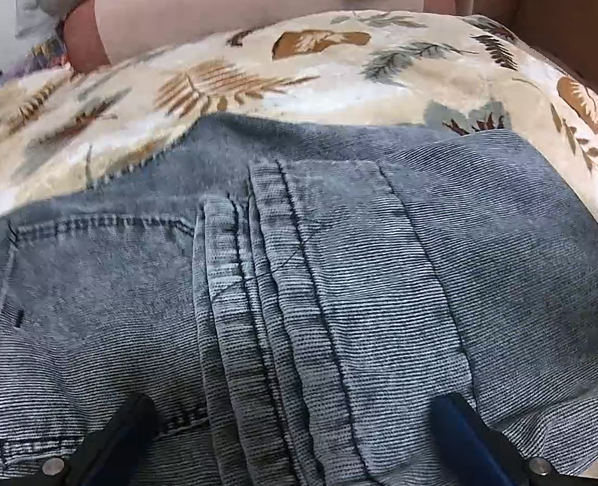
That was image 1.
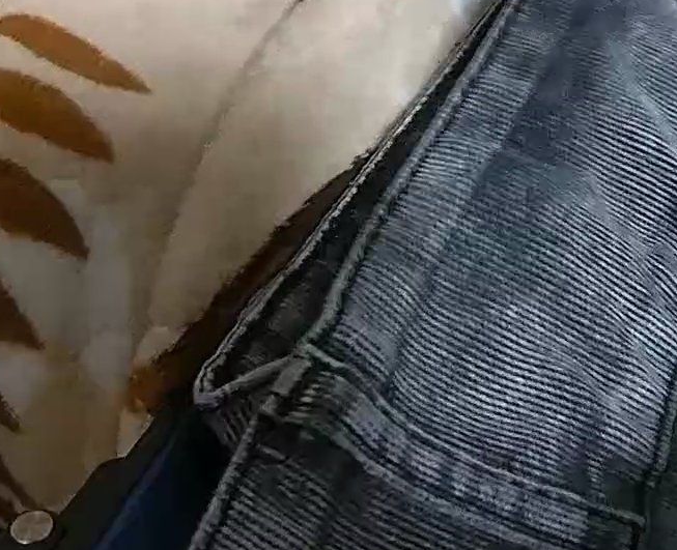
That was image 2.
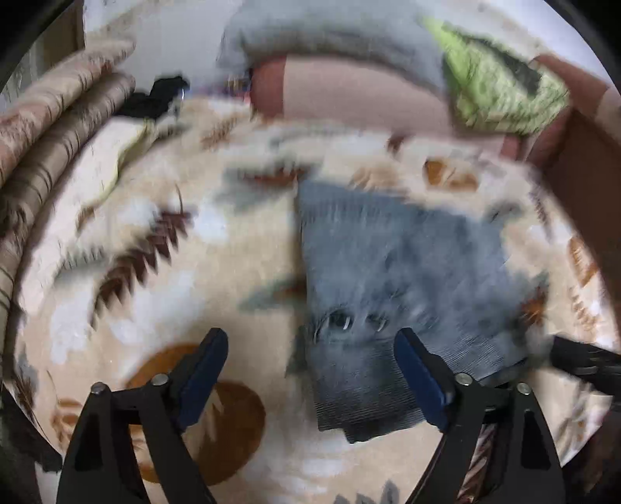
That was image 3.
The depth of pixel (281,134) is 40.0 cm.
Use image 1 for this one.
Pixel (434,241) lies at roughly 13.3 cm from the camera.
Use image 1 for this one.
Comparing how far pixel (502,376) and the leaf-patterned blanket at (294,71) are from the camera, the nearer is pixel (502,376).
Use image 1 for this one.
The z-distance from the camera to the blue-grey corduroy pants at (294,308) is 11.1 cm.
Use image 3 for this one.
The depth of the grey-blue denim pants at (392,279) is 16.1 cm.
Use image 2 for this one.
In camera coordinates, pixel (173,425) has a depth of 9.7 cm.
